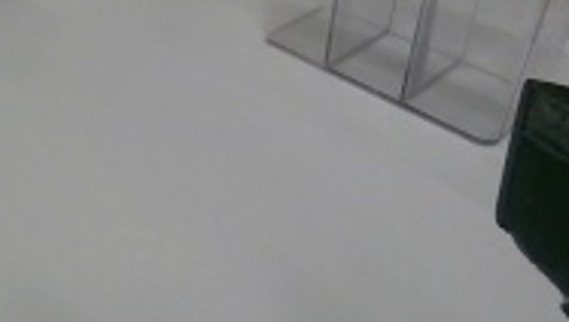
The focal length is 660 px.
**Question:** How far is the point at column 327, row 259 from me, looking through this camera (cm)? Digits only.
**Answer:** 24.0

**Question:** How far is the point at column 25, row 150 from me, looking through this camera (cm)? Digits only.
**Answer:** 26.4

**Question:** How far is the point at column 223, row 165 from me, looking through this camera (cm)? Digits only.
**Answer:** 27.1

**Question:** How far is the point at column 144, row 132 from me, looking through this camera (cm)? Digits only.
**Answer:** 28.3

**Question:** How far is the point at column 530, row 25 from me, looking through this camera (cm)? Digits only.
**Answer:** 26.4

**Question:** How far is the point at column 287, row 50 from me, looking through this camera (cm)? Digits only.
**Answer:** 34.5

